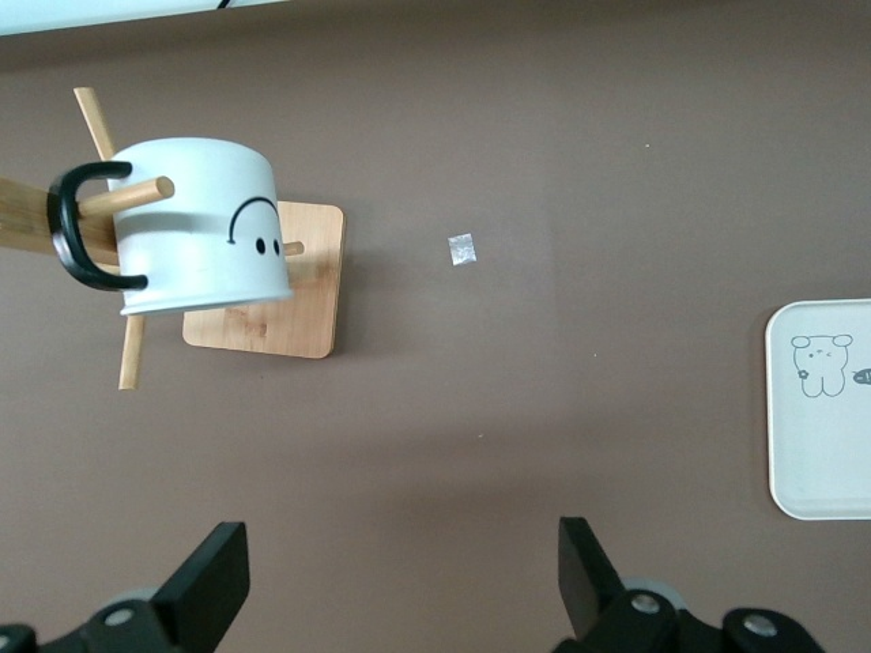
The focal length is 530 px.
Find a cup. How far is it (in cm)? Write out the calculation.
Position in the image: (204, 248)
Edge pixels: (53, 240), (276, 212)
Size in pixels = √((276 − 53)² + (240 − 212)²) = 225 px
Real size ≈ 11.0 cm
Depth = focal length × real size ÷ size in pixels = 530 × 11.0 ÷ 225 = 25.9 cm
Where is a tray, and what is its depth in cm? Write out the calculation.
Position in the image: (818, 340)
Edge pixels: (818, 302), (818, 518)
Size in pixels = 518 − 302 = 216 px
Real size ≈ 21.8 cm
Depth = focal length × real size ÷ size in pixels = 530 × 21.8 ÷ 216 = 53.5 cm
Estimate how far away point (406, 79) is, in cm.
54.8
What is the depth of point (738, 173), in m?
0.531
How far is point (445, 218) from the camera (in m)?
0.549
